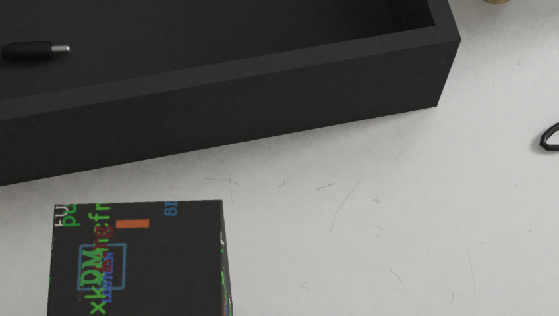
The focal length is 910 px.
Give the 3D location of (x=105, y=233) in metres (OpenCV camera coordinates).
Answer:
(-0.068, 0.029, 0.355)

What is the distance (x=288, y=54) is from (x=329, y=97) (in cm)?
4.5

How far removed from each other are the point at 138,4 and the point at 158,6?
0.042 ft

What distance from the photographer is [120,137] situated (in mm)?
505

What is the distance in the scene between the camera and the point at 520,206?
1.733 ft

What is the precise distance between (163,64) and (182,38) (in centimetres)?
2.2

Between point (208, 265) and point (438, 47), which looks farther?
point (438, 47)

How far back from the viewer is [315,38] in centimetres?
57.1

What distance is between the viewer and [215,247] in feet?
1.160

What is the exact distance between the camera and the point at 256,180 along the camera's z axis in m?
0.532

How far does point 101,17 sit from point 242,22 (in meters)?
0.089

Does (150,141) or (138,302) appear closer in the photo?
(138,302)

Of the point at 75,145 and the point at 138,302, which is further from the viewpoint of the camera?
the point at 75,145

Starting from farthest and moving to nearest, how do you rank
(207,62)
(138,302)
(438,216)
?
(207,62) > (438,216) > (138,302)

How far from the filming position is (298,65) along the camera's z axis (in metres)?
0.479

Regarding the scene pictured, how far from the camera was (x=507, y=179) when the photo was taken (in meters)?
0.535

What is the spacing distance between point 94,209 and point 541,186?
0.285 meters

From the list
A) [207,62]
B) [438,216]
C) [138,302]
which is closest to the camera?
[138,302]

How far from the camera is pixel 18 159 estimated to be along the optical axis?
503 mm

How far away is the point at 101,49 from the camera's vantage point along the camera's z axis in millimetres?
565

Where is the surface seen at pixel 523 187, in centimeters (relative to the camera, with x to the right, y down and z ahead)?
(14.3, 1.8, 53.3)

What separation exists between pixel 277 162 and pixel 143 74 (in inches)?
3.95

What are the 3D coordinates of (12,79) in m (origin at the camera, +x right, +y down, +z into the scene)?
(-0.162, -0.047, 0.554)
